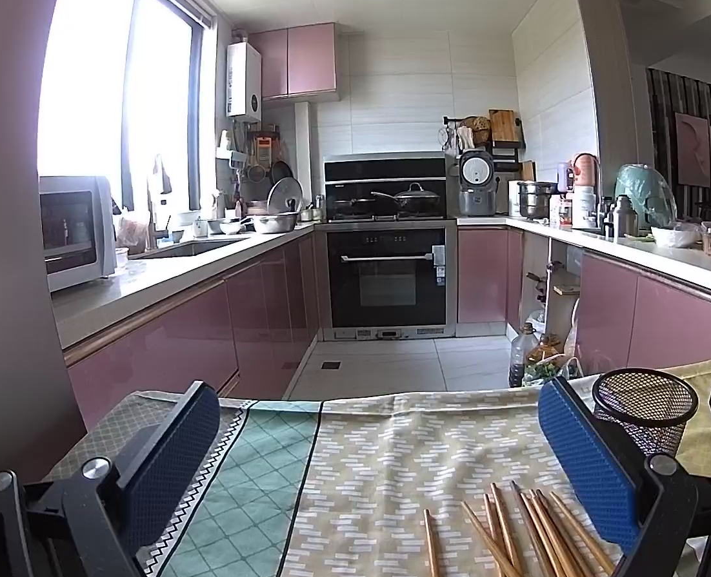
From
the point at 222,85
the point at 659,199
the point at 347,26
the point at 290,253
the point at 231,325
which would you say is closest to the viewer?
the point at 231,325

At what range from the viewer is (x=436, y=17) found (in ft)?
7.813

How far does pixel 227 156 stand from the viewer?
7.611 ft

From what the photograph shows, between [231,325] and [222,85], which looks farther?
[222,85]

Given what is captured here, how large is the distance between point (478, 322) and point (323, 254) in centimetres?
113.0

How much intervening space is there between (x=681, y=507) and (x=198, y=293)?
3.554 feet

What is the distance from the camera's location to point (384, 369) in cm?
224.6

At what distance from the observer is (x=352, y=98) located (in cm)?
285.6

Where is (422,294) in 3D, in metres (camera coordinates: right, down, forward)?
(0.440, 0.039, 2.582)

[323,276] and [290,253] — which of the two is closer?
[290,253]

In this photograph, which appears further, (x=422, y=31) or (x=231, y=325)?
(x=422, y=31)

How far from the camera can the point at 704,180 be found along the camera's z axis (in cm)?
260.2

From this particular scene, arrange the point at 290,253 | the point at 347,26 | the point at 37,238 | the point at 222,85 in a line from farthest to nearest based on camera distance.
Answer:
the point at 347,26, the point at 222,85, the point at 290,253, the point at 37,238

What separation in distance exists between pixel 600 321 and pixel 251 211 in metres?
2.075

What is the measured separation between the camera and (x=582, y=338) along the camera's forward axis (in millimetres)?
1406

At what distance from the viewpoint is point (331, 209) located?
9.215 feet

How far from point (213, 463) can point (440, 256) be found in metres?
2.282

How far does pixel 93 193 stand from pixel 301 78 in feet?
7.414

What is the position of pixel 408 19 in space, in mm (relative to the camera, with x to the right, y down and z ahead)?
(368, -1989, 2432)

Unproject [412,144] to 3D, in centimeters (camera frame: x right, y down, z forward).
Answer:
(43.1, -110.7, 289.0)

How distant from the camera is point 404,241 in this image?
8.224 feet

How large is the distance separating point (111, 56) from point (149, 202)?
76.3cm

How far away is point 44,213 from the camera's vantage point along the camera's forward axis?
2.098 ft
